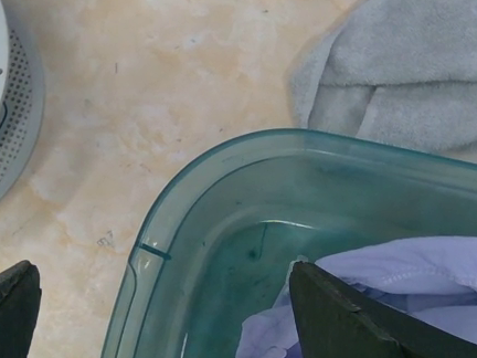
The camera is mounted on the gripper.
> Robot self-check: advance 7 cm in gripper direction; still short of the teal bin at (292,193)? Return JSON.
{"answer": true}
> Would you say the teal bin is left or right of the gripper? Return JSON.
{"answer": "right"}
